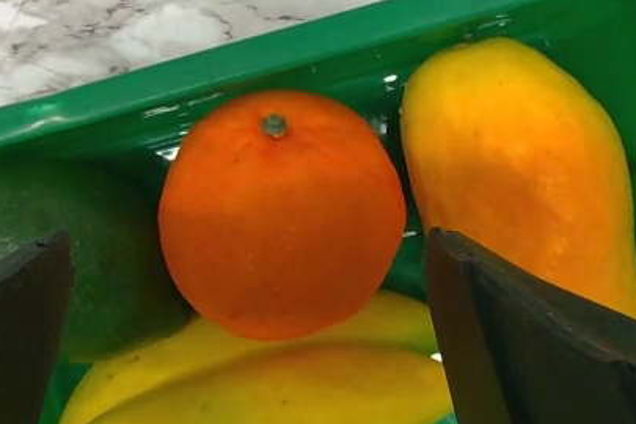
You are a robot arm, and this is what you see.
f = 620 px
The round orange is at a depth of 6.2 inches.
A string stretched from the yellow-orange mango-shaped fruit at (515, 157) to the round orange at (281, 208) would measure 2.6 inches.
The round orange measures 2.8 inches across.
